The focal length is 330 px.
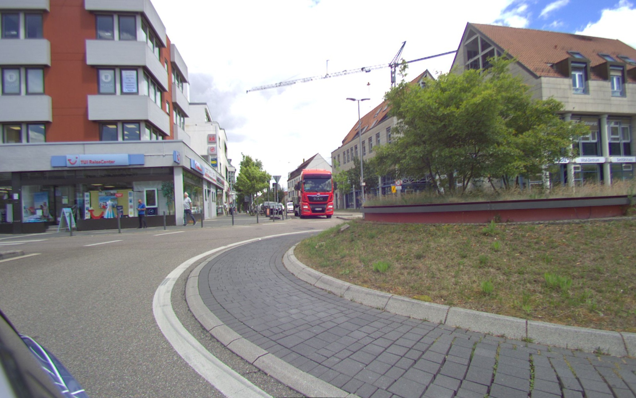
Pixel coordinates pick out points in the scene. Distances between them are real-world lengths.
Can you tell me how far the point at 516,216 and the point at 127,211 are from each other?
20.6 meters

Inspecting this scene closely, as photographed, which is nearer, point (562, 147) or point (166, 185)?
point (562, 147)

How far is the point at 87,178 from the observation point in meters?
19.2

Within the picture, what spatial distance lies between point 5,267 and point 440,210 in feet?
32.4

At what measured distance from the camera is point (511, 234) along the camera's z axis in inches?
217

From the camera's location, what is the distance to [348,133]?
64971mm

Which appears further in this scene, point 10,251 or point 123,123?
point 123,123

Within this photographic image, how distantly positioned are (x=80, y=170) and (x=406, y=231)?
2022 cm

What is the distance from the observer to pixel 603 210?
6177mm

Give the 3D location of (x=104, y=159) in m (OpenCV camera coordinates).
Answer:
(-12.04, -2.15, 19.12)

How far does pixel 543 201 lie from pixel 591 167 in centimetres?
3056

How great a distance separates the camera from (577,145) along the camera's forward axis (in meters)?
7.55

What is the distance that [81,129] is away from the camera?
22.1 meters

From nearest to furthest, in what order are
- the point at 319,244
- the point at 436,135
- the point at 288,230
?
the point at 436,135, the point at 319,244, the point at 288,230

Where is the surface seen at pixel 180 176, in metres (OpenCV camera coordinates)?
(-8.06, -1.26, 20.01)

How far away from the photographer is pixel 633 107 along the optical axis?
24.9 m

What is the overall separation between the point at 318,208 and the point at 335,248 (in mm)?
17630

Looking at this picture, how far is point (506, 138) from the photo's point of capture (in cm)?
719

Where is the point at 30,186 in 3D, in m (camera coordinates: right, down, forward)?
(-16.80, -0.63, 19.64)

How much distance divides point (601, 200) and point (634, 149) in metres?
28.1

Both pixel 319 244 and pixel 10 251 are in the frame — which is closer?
pixel 319 244

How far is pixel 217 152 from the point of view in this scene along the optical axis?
43.0m

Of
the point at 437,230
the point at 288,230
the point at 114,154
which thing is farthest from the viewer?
the point at 114,154
